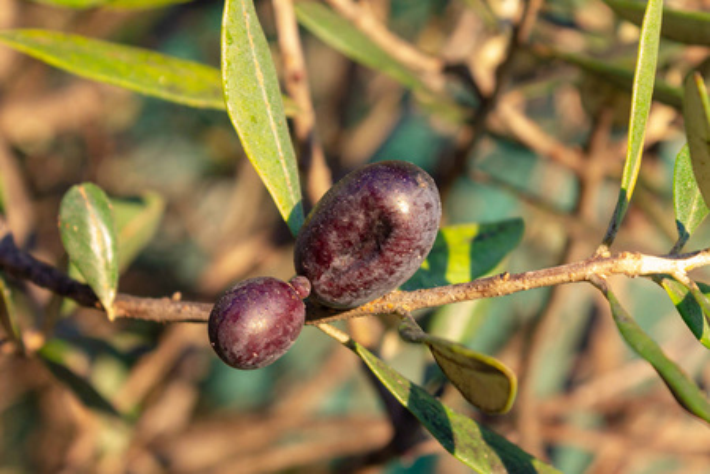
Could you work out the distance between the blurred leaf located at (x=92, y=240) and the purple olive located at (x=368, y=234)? My estimate is 0.049 metres.
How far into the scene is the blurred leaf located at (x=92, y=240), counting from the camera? Its depth is about 0.169 metres.
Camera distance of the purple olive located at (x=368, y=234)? The depth is 0.140 metres.
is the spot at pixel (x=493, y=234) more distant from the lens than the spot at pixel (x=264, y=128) yes
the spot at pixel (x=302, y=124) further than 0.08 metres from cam yes
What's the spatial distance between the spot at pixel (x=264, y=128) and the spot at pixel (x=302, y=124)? Somewhere around 0.051 metres.
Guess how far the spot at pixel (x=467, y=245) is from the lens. About 0.183 metres.
